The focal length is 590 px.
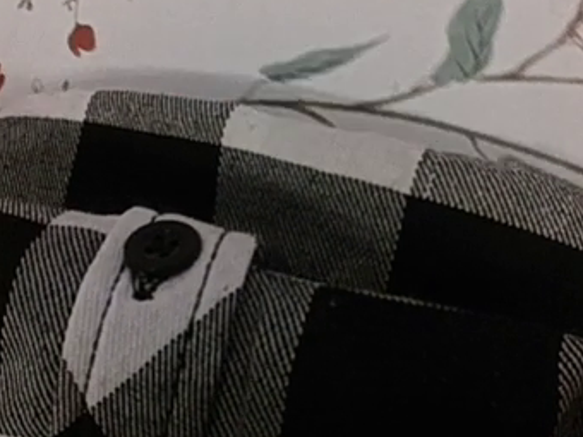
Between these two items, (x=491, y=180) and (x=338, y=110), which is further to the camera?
(x=338, y=110)

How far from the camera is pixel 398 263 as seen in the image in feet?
0.341

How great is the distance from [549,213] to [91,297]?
0.267ft

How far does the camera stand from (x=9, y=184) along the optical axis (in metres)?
0.121

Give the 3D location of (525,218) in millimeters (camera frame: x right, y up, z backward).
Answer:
(42, 0, -99)

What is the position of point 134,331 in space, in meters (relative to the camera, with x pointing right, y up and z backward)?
(-0.025, -0.018, -0.090)

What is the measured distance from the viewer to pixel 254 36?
0.134 metres

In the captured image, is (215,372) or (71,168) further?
(71,168)

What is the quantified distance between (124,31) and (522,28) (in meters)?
0.101

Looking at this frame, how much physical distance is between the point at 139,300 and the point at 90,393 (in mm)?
17

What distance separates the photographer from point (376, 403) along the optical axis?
0.086 metres

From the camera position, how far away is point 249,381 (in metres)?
0.090

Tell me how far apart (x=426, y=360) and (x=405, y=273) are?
2.1cm

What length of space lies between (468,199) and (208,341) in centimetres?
5.2

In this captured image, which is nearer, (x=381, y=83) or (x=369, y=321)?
(x=369, y=321)

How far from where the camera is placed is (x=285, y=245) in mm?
111

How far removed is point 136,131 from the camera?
116 mm

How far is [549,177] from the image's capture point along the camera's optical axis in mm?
105

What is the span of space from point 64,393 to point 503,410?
2.76 inches

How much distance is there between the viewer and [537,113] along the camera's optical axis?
0.109 metres

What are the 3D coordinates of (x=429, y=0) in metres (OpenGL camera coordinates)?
(0.030, 0.048, -0.121)
